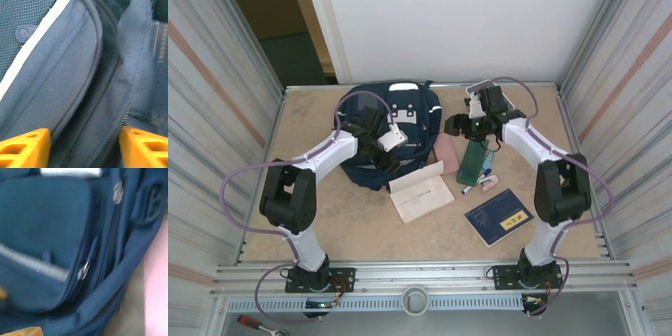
Q: What's the z-distance of the surface at 17,188 from the camera?
a. 606 mm
b. 317 mm
A: b
Q: Now find how far the surface at 17,188 is from the surface at 137,220.
a. 867 mm
b. 410 mm
c. 1832 mm
d. 194 mm
A: d
Q: Could you estimate how far the surface at 110,207 is from the camera?
a. 435 mm
b. 218 mm
A: b
Q: Give me the difference in range between the surface at 68,256 and the surface at 137,220, the first being farther.
a. 45 mm
b. 15 mm
c. 26 mm
A: a
